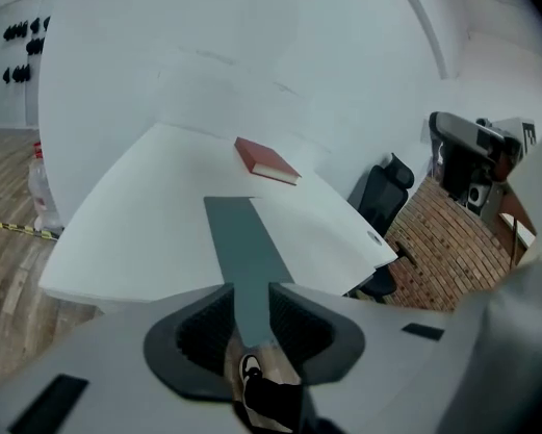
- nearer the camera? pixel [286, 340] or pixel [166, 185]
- pixel [286, 340]
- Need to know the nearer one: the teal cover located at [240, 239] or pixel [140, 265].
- pixel [140, 265]
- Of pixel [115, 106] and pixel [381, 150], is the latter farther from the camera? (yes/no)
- yes
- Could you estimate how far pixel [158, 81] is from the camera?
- 329 mm
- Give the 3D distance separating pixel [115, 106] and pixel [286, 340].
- 736 mm
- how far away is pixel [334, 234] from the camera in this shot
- 345 mm
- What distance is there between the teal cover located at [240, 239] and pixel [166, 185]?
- 149 mm
